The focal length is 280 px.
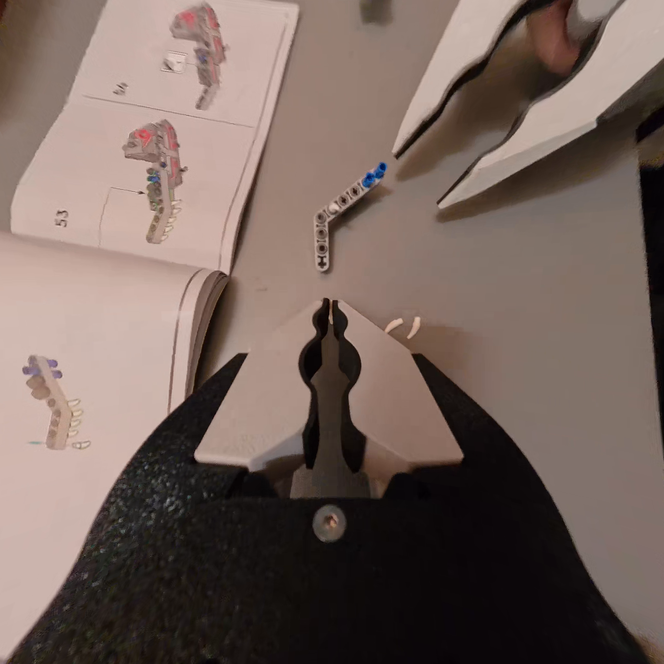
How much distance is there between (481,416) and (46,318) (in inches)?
6.99

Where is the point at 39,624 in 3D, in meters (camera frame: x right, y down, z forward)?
(-0.045, 0.045, 0.043)

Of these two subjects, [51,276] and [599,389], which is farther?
[599,389]

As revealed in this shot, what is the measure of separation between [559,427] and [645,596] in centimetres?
8.4

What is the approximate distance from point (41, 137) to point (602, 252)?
347mm

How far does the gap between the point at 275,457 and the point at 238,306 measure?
10.8 centimetres

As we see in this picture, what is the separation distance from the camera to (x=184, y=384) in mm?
132

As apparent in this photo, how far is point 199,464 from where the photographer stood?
0.063 metres

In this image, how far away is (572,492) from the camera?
0.143m

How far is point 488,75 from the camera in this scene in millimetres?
185

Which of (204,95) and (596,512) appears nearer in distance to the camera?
(596,512)

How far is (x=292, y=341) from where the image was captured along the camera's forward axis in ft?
0.339

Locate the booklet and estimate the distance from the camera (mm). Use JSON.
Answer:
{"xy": [144, 150], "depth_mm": 169}

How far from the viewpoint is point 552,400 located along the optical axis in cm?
15.1

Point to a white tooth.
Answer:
(330, 316)

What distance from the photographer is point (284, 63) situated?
18.3 centimetres

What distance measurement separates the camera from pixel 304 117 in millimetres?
178

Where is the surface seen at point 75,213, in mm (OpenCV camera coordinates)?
(-146, -67, 159)
